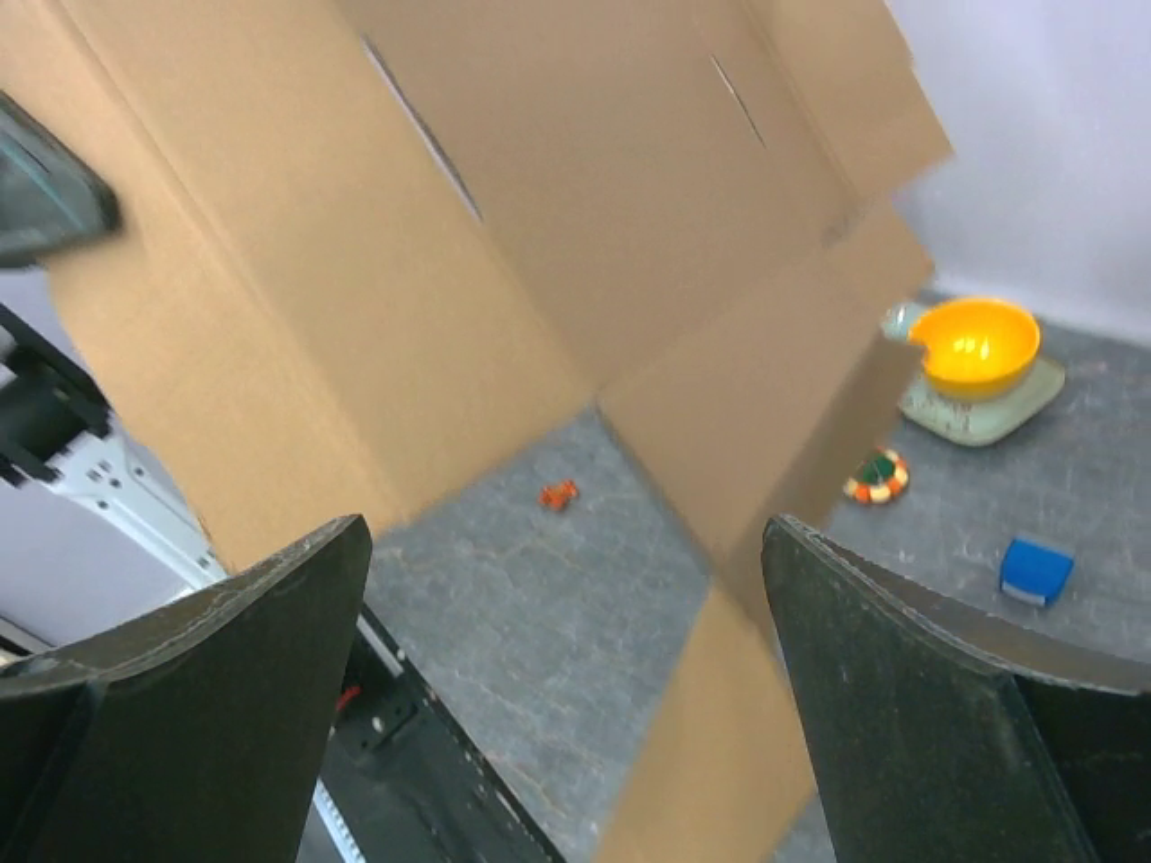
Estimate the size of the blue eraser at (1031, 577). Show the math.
Real span: about 4.7 cm
Edge pixels: (1023, 601), (1043, 545)
Span in the image = sqrt((1043 - 1023)^2 + (601 - 545)^2) = 59 px
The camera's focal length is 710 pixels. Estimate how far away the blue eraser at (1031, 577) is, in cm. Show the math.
Depth = focal length * real span / span in the image = 710 * 4.7 / 59 = 56.6 cm
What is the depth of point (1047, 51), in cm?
60.1
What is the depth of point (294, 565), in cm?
11.3
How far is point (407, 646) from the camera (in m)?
0.714
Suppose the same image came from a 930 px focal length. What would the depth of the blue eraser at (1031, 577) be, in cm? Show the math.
Depth = focal length * real span / span in the image = 930 * 4.7 / 59 = 74.1 cm
